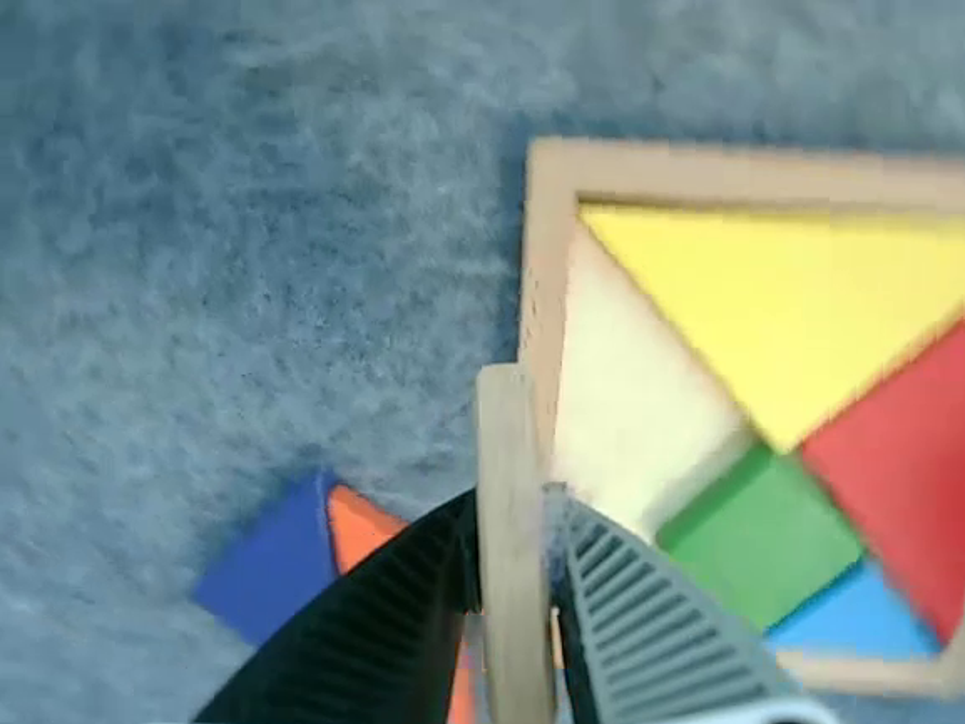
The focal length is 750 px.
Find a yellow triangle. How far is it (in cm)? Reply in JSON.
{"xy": [803, 301], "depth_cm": 15.5}
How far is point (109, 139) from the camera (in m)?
0.153
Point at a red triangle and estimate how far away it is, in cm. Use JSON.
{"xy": [935, 450], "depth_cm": 16.5}
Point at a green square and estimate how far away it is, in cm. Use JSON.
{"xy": [763, 535], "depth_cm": 17.3}
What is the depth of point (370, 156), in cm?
15.4
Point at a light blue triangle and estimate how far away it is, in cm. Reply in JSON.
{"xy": [853, 611], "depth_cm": 17.9}
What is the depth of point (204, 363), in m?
0.169
